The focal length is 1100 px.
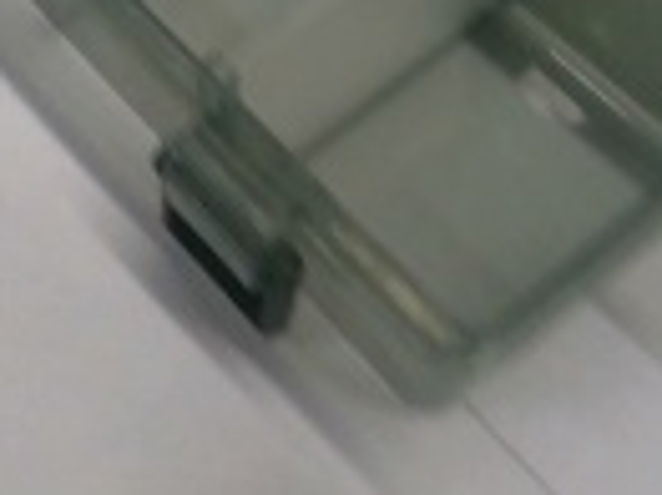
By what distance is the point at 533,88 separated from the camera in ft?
0.643

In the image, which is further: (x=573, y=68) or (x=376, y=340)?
(x=573, y=68)

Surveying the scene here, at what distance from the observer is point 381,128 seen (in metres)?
0.191

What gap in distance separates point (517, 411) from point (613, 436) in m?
0.014

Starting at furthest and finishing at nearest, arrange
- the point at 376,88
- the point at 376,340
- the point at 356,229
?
the point at 376,88, the point at 376,340, the point at 356,229

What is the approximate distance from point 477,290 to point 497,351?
0.038 meters

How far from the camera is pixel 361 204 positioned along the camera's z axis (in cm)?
18.7

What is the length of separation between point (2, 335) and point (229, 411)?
39 mm

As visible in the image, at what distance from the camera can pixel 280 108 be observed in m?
0.166

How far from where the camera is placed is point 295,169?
143 mm

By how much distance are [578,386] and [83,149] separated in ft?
0.293

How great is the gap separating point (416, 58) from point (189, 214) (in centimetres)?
5.5

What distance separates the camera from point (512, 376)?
0.176 metres

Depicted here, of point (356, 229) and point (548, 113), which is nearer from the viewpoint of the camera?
point (356, 229)

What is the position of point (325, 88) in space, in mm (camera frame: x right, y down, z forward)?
(-1, -24, 173)

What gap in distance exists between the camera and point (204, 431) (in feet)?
0.555

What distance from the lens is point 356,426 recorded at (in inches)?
6.73

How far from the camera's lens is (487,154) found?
191 mm

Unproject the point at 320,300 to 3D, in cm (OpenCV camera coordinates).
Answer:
(-0.2, 0.8, 16.8)

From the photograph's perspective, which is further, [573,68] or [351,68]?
[573,68]

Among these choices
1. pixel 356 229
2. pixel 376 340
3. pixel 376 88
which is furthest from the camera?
pixel 376 88

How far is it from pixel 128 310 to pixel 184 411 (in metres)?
0.019

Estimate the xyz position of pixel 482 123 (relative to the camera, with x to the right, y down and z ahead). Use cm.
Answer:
(2.4, -2.0, 19.3)
